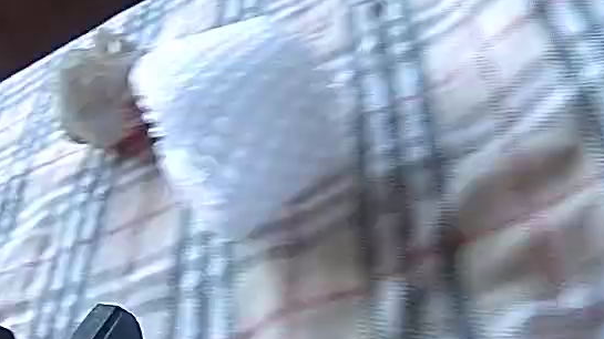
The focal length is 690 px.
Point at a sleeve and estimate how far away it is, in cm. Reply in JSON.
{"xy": [256, 136], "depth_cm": 20.4}
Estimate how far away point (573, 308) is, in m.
0.164
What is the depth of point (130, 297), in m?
0.240
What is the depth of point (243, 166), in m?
0.203
